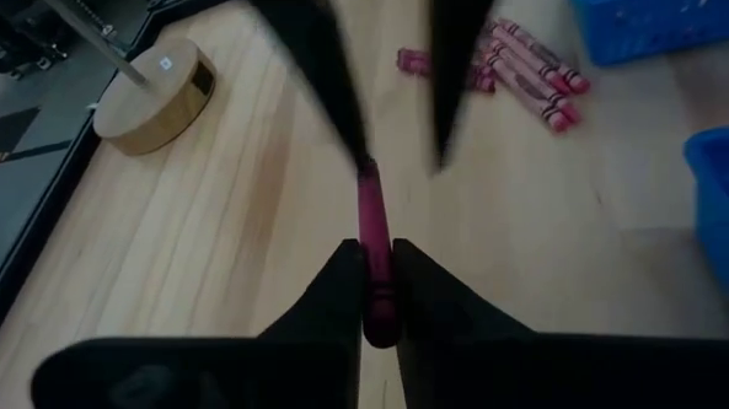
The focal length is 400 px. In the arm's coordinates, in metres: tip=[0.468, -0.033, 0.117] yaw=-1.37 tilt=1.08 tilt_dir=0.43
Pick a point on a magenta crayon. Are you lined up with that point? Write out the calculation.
Magenta crayon: at (555, 97)
Going straight down, the gripper lands at: (452, 367)
Error right in the image ≈ 0.088 m
Error up in the image ≈ 0.138 m
Image right, in the arm's axes = (cos(yaw), sin(yaw)) = (cos(-1.37), sin(-1.37)) = (0.199, -0.980)
Image up, in the arm's axes = (-sin(yaw), cos(yaw)) = (0.980, 0.199)
Move = error right × image right + error up × image up = 0.088 × (0.199, -0.980) + 0.138 × (0.980, 0.199) = (0.153, -0.059) m
New position = tip + move = (0.468, -0.033) + (0.153, -0.059) = (0.621, -0.092) m
Length of the move = √(0.153² + (-0.059)²) = 0.164 m
Lined up (within 0.02 m)? 0.164 ≥ 0.02, so no
